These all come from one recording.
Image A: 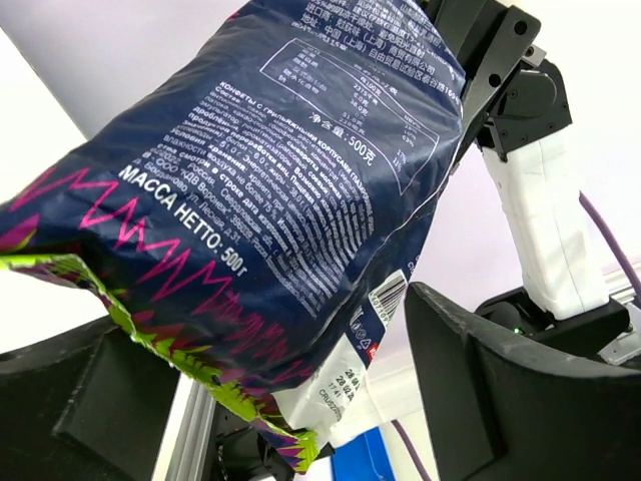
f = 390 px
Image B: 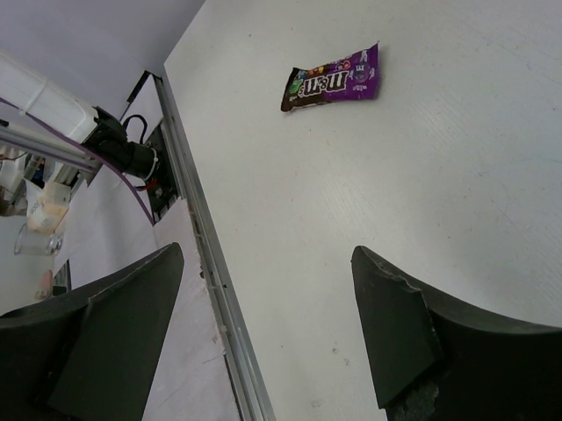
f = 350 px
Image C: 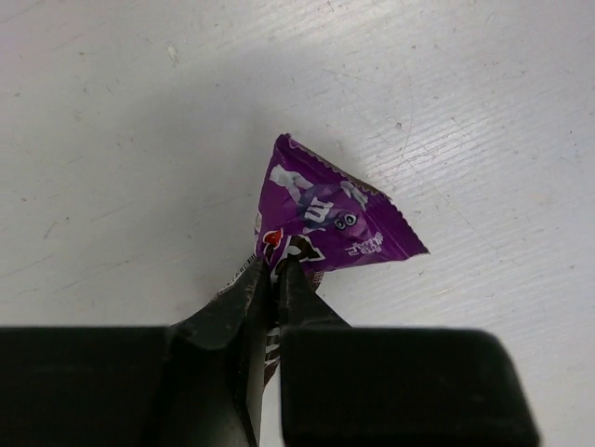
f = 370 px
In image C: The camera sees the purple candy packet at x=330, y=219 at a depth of 5.0 inches.
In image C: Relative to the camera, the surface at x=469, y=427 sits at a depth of 1.1 inches.
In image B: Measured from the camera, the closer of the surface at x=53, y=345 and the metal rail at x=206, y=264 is the surface at x=53, y=345.
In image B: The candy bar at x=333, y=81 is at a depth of 15.7 inches.
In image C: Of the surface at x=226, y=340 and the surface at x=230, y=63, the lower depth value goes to the surface at x=226, y=340.
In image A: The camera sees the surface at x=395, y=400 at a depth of 16.5 inches.
